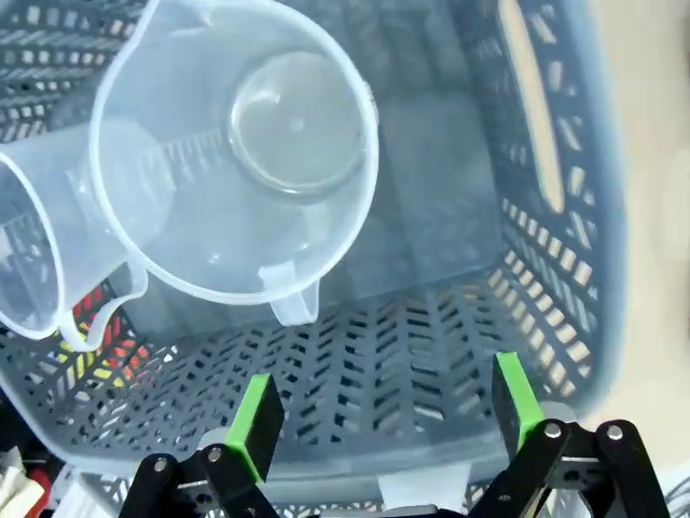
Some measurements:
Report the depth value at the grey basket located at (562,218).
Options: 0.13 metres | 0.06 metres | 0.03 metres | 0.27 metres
0.13 metres
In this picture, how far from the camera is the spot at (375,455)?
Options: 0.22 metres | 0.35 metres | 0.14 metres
0.14 metres
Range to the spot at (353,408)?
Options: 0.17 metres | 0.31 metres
0.17 metres
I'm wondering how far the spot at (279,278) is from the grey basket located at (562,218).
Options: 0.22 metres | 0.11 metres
0.11 metres
